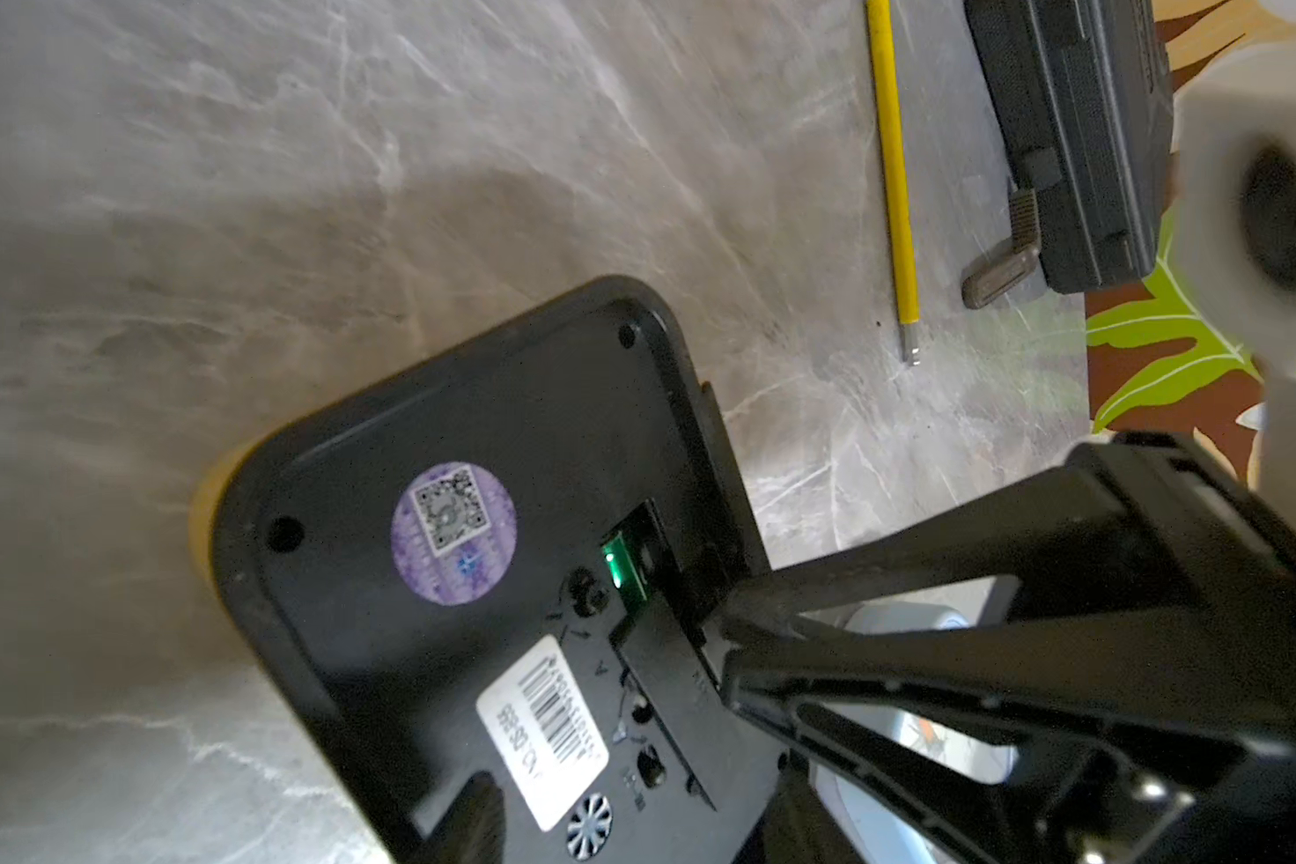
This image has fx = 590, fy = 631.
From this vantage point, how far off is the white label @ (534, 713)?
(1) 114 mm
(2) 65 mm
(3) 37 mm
(1) 114 mm
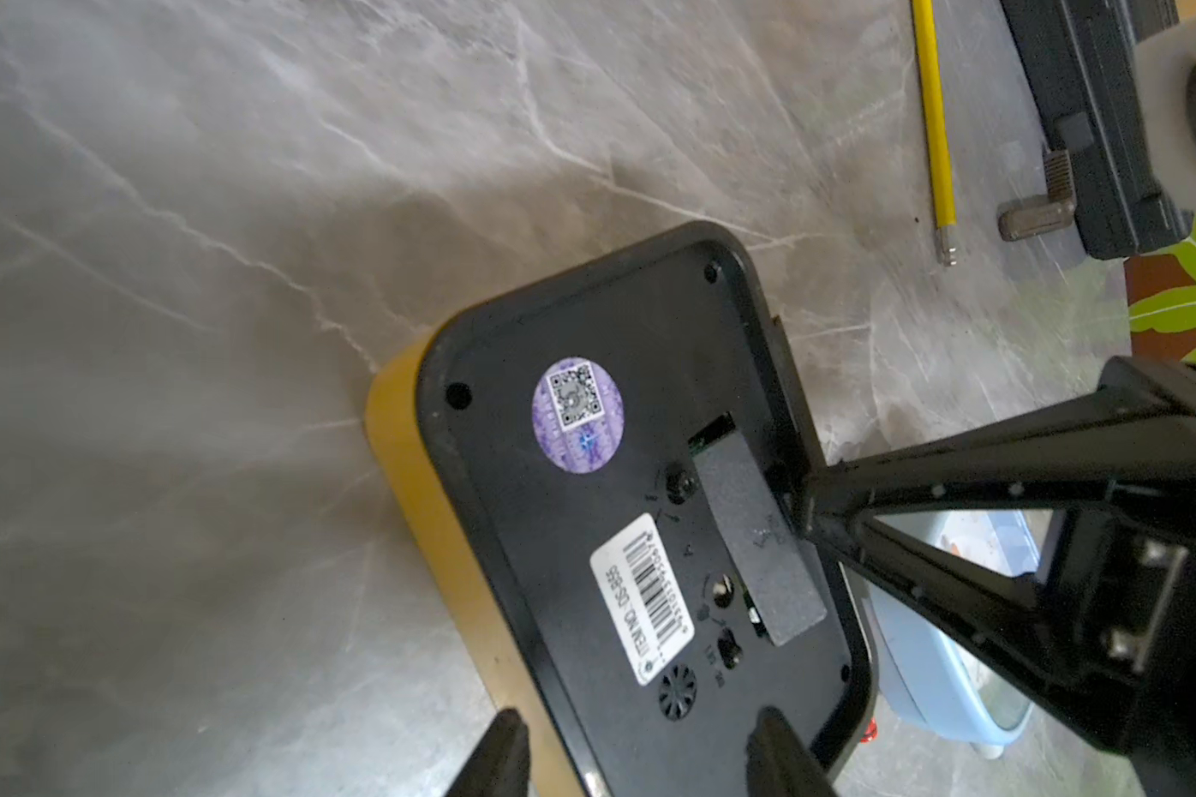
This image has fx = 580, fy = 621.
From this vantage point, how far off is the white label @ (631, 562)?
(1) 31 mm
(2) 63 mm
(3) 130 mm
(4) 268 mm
(3) 130 mm
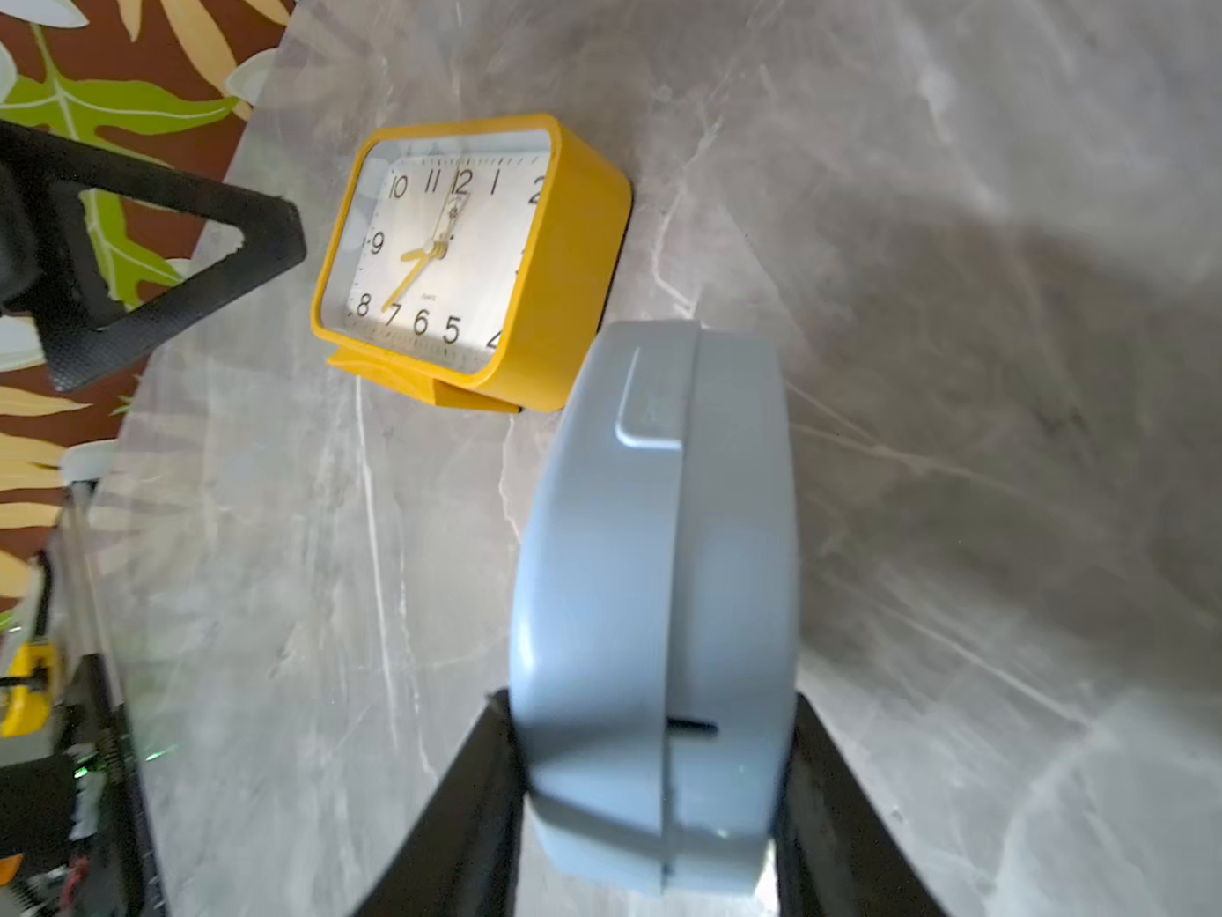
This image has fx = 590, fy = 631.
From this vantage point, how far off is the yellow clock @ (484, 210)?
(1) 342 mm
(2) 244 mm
(2) 244 mm
